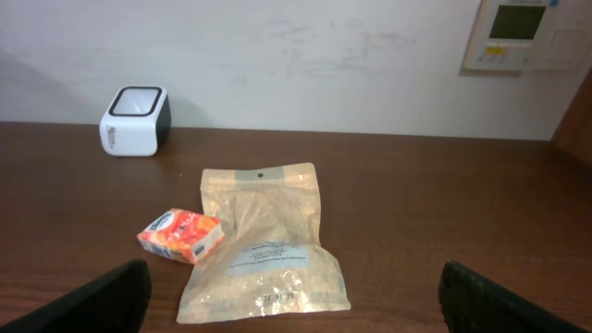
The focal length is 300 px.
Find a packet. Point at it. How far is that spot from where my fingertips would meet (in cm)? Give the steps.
Where the fingertips would meet: at (292, 275), depth ≈ 9.5 cm
Packet: at (183, 234), depth ≈ 30.1 cm
Forward = object depth − fingertip depth = 30.1 − 9.5 = 20.6 cm
Right of the fingertips ≈ -11.0 cm
Down from the fingertips ≈ 3.5 cm
Distance = √(forward² + right² + down²) = √(20.6² + (-11.0)² + 3.5²) = 23.6 cm
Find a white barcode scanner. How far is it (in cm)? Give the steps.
Position in the image: (134, 126)
Edge pixels: (101, 121), (170, 121)
Span in the image = 170 − 101 = 69 px
True span ≈ 11.8 cm
Depth = focal length × true span / span in the image = 300 × 11.8 / 69 = 51.3 cm
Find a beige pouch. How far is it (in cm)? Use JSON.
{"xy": [268, 274], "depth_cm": 26.4}
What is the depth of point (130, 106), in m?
0.515
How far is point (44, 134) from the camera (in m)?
0.576
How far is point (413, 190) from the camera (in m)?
0.448
